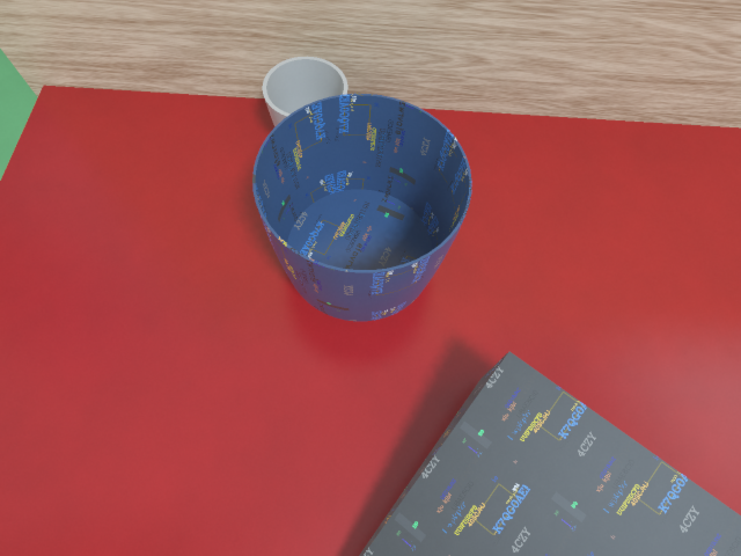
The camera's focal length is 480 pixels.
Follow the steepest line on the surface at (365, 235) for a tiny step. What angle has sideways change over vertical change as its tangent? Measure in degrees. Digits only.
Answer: 90
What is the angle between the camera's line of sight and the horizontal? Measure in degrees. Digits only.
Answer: 65
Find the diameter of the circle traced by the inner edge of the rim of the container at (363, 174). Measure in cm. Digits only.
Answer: 11.0
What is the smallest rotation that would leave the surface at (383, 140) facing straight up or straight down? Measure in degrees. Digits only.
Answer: 86
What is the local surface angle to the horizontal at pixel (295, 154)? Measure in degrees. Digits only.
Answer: 86
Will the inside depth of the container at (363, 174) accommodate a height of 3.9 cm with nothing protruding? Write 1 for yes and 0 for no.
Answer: 1
